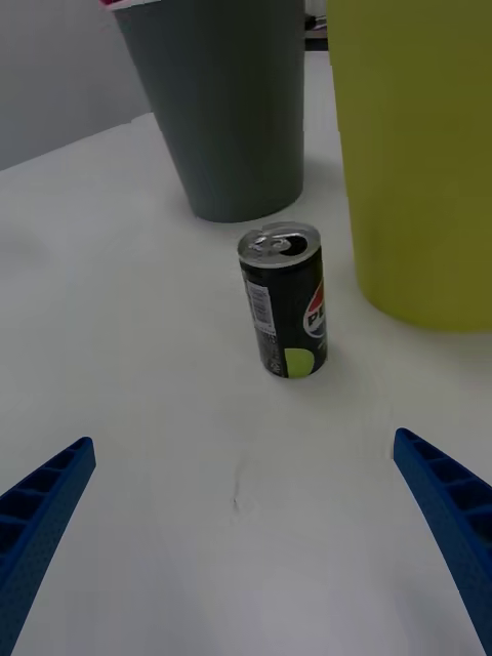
Need the closer of the can and the gray bin to the camera.
can
The can: how wide? Give it in m.
0.048
What is the longest measurement of the can? Give it in m.
0.110
What's the spatial distance between the gray bin at (x=230, y=98) and the can at (x=282, y=277)? Give it in m.
0.255
